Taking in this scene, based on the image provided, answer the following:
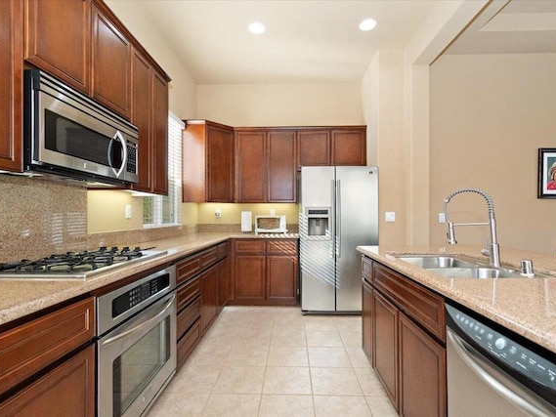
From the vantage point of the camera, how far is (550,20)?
3061 mm

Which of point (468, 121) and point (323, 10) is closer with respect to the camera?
point (323, 10)

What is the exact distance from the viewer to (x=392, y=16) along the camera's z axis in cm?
296

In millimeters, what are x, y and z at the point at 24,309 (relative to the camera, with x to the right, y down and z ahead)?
(-741, 296, 916)

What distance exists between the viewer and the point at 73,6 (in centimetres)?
155

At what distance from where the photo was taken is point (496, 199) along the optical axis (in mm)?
3631

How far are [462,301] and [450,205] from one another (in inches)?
121

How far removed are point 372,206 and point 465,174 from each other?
121 cm

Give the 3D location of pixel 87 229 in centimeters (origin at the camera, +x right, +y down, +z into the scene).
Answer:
(-132, 15, 215)

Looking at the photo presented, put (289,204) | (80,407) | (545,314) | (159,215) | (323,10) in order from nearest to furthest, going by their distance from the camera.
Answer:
1. (545,314)
2. (80,407)
3. (323,10)
4. (159,215)
5. (289,204)

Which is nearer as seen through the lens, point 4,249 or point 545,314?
point 545,314

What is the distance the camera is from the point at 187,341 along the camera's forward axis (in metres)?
2.38

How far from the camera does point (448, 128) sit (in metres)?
3.63

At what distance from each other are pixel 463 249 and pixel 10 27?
2.77 meters

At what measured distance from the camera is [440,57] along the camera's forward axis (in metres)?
3.65

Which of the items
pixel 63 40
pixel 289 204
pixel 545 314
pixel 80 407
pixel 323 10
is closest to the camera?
pixel 545 314

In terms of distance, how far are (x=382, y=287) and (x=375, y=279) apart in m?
0.16

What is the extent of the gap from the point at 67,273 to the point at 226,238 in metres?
2.44

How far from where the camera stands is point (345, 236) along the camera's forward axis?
3604 mm

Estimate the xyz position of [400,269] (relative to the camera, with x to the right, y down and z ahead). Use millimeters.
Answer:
(625, 309, 1544)

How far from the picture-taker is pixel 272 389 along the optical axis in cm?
210

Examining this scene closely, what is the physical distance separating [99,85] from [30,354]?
1439mm

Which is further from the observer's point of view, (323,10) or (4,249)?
(323,10)
